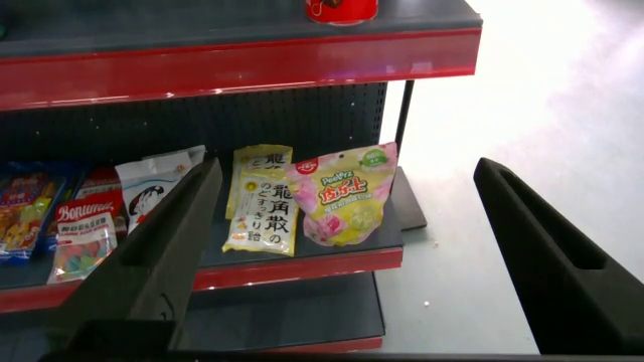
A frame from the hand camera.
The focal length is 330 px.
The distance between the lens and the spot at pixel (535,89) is 1.66 meters.
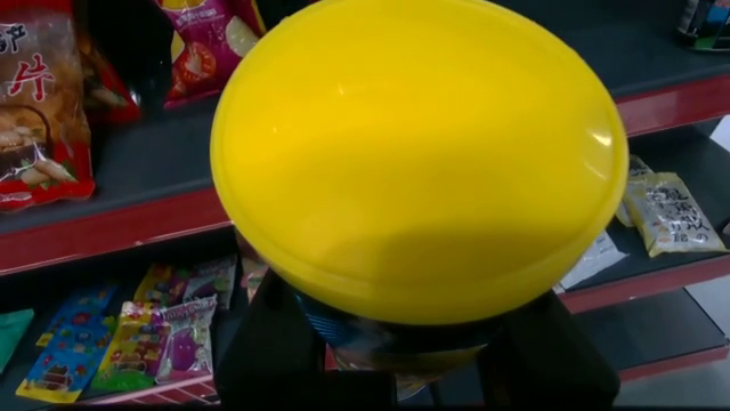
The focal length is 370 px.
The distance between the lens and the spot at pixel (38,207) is 0.36 meters.
